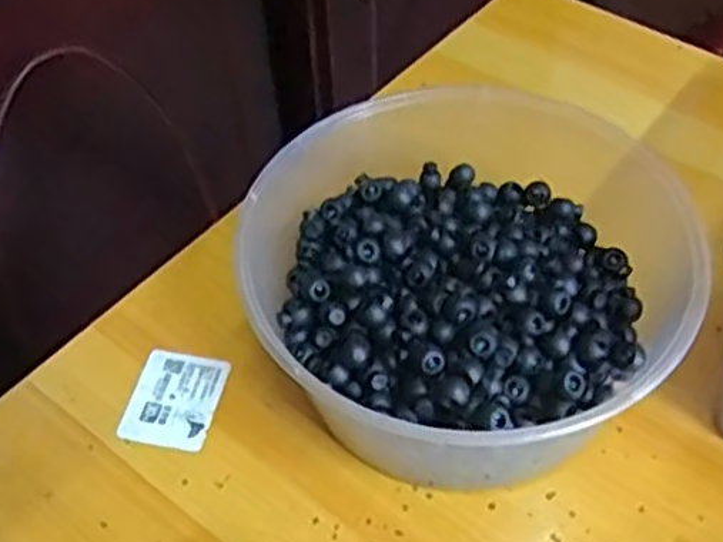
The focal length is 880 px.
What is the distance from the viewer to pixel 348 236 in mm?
489

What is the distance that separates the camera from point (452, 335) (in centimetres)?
45.3

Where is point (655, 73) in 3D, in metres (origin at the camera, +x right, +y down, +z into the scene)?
(0.219, -0.147, 0.657)

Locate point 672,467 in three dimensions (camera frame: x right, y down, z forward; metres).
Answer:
(0.162, 0.102, 0.460)

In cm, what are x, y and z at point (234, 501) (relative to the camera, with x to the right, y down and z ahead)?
(-6.6, 12.1, 46.3)

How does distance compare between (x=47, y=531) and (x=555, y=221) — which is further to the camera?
(x=555, y=221)

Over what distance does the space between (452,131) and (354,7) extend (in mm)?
225

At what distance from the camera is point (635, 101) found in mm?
637

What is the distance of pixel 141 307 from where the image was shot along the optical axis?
53.5cm

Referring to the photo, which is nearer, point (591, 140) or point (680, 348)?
point (680, 348)

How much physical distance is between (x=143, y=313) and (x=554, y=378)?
0.809 feet

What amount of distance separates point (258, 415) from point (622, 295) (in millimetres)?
210

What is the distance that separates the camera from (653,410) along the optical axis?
480 mm

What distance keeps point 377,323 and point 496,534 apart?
12.2 centimetres

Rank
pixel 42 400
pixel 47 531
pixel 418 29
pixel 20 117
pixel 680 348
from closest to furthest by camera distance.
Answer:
pixel 680 348, pixel 47 531, pixel 42 400, pixel 20 117, pixel 418 29

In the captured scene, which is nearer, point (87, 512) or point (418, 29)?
point (87, 512)

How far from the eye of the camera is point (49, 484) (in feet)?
1.527

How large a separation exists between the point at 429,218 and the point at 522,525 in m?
0.171

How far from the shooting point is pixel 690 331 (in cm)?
39.9

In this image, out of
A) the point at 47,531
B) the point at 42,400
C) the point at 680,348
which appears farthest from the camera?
the point at 42,400

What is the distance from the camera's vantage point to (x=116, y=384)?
506 millimetres

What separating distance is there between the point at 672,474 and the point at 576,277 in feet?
0.372

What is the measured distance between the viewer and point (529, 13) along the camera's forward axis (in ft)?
2.294
